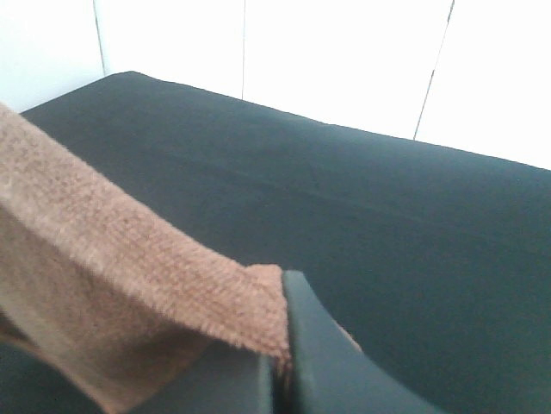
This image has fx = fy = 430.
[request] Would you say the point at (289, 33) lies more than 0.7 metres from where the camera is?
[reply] Yes
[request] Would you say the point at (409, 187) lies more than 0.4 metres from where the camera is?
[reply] Yes
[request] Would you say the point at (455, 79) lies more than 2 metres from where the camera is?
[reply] No
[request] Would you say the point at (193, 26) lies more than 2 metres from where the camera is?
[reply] No
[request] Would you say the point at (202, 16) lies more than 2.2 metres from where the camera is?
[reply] No
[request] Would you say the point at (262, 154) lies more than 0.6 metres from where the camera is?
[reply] Yes
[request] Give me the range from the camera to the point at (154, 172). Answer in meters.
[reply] 0.77 metres
